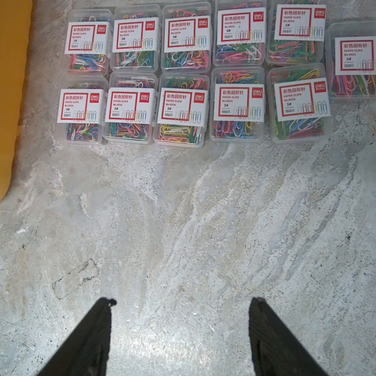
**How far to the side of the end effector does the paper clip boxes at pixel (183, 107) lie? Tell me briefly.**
Approximately 0.006m to the right.

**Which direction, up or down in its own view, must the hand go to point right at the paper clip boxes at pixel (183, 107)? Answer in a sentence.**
Shift up, then it points at the paper clip boxes at pixel (183, 107).

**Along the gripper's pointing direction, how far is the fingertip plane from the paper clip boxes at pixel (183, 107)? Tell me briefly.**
0.180m or so.

